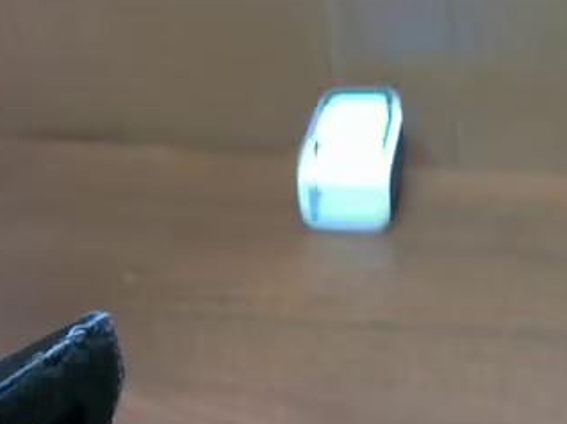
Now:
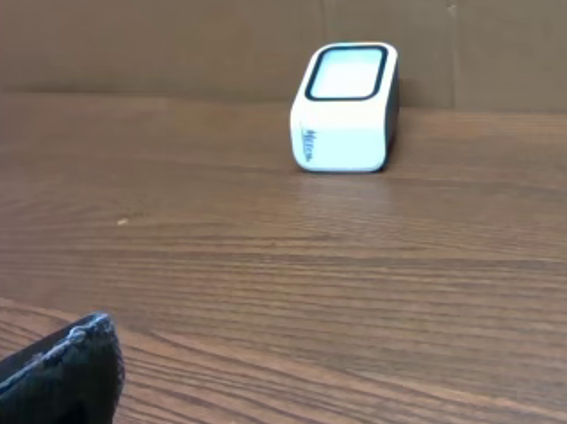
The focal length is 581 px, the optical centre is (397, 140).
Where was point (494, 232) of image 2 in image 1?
[496, 297]
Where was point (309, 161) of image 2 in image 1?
[315, 219]
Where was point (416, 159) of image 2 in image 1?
[420, 219]
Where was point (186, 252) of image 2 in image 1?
[192, 311]
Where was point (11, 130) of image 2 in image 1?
[22, 180]
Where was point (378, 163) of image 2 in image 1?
[383, 223]
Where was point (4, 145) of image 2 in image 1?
[14, 195]
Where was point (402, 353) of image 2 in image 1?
[404, 422]
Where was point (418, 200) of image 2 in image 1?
[421, 262]
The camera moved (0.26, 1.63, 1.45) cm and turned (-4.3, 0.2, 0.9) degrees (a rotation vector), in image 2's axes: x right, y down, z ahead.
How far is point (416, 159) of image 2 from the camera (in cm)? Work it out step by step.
In image 1: (420, 219)
Lens distortion: small
With the camera's turn undone = (420, 219) rotated by (4.3, -0.2, -0.9) degrees = (419, 175)
Disparity in y = 175 − 159 = 16 px
Pixels from centre = 175 − 140 = 35 px
Depth = (focal length × move down − pixels from centre × move ahead) ÷ disparity = (581 × 1.63 − 35 × 1.45) ÷ 16 = (947.03 − 50.75) ÷ 16 = 896.28 ÷ 16 = 56.0 cm
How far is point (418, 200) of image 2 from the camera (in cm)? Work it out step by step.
In image 1: (421, 262)
Lens distortion: small
With the camera's turn undone = (421, 262) rotated by (4.3, -0.2, -0.9) degrees = (420, 217)
Disparity in y = 217 − 200 = 17 px
Pixels from centre = 217 − 140 = 77 px
Depth = (focal length × move down − pixels from centre × move ahead) ÷ disparity = (581 × 1.63 − 77 × 1.45) ÷ 17 = (947.03 − 111.65) ÷ 17 = 835.38 ÷ 17 = 49.1 cm
